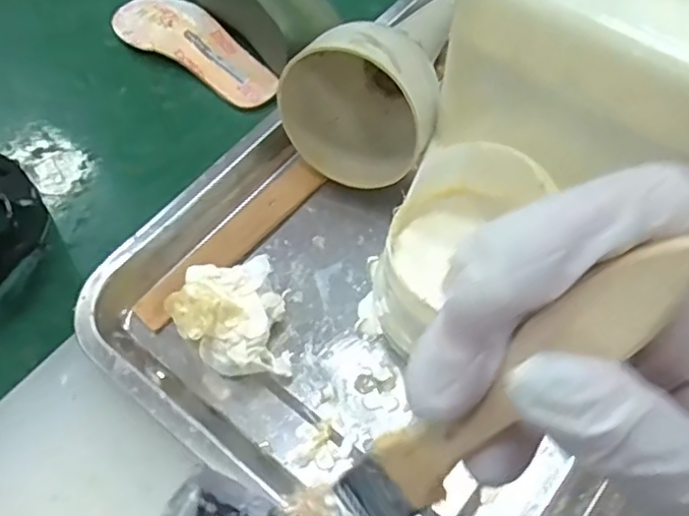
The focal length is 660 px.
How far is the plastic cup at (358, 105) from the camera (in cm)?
38.5
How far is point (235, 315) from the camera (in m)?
0.332
